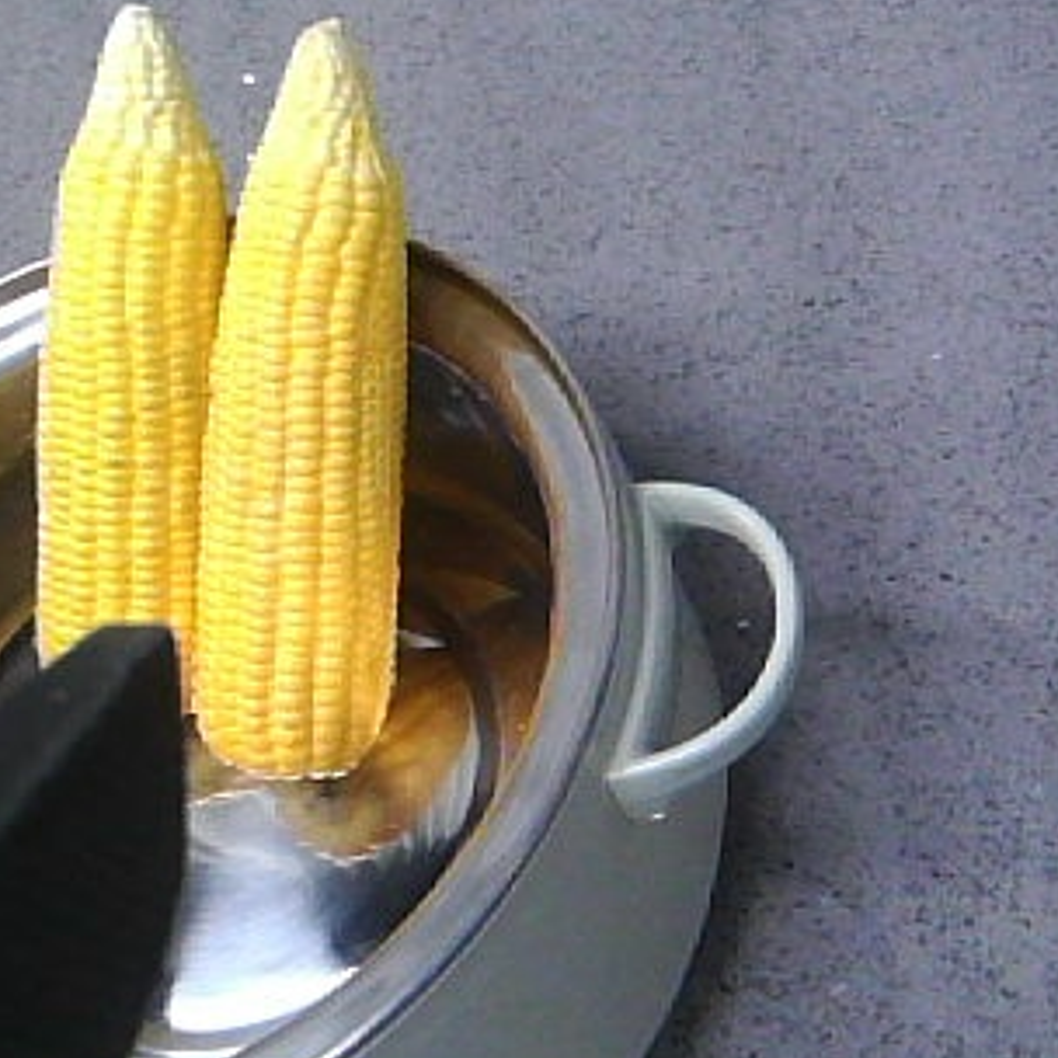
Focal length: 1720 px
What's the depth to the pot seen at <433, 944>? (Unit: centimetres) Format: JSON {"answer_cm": 32.4}
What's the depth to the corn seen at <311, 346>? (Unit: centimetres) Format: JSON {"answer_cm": 39.7}
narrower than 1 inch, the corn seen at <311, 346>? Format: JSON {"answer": false}
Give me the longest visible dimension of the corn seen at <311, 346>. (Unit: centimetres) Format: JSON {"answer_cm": 17.8}
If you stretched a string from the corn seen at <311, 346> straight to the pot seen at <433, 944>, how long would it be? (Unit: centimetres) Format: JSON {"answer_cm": 13.8}
